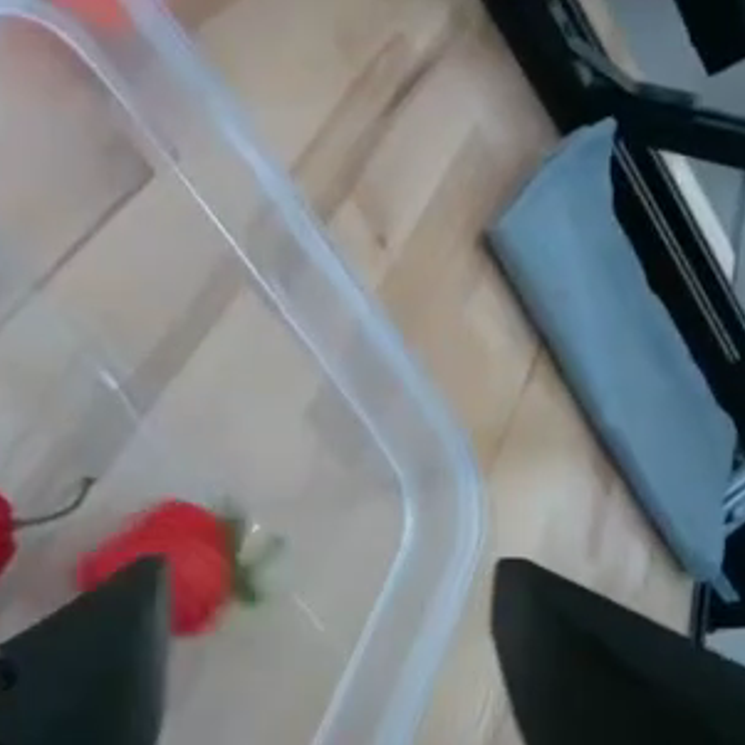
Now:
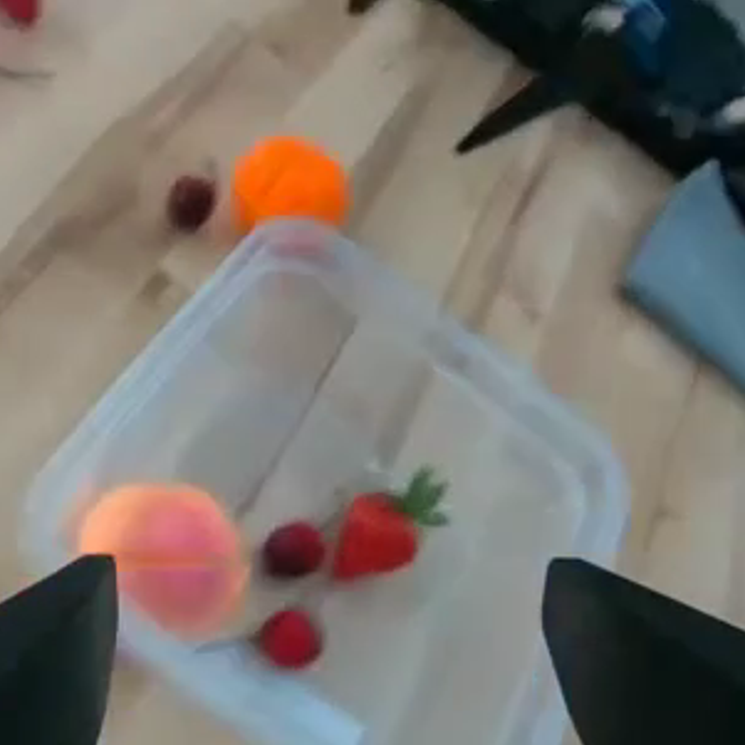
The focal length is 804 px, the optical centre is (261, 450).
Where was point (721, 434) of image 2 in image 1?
[546, 441]
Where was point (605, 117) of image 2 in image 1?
[503, 26]
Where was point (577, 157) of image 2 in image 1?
[467, 64]
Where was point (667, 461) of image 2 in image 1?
[489, 463]
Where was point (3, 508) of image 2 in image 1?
out of view
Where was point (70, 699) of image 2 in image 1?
on the gripper
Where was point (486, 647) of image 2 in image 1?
[233, 696]
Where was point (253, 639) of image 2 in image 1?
out of view
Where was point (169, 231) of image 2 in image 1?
out of view
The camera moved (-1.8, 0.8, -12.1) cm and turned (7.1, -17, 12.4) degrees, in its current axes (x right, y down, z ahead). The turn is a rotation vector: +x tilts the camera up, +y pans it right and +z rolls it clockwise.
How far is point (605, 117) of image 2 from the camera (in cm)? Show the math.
Match in image 1: (503, 26)
Lens distortion: small
Without the rotation = (503, 26) rotated by (-7.1, 17, -12.4) degrees = (670, 33)
Parallax in y = 33 − 117 = -84 px
Pixels from centre = 33 − 450 = -417 px
Depth = (focal length × move down − pixels from centre × move ahead) ÷ parallax = (804 × 0.8 − (-417) × (-12.1)) ÷ (-84) = (643.2 − 5045.7) ÷ (-84) = -4402.5 ÷ (-84) = 52.4 cm
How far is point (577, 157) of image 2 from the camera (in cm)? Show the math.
Match in image 1: (467, 64)
Lens distortion: small
Without the rotation = (467, 64) rotated by (-7.1, 17, -12.4) degrees = (641, 82)
Parallax in y = 82 − 157 = -75 px
Pixels from centre = 82 − 450 = -368 px
Depth = (focal length × move down − pixels from centre × move ahead) ÷ parallax = (804 × 0.8 − (-368) × (-12.1)) ÷ (-75) = (643.2 − 4452.8) ÷ (-75) = -3809.6 ÷ (-75) = 50.8 cm
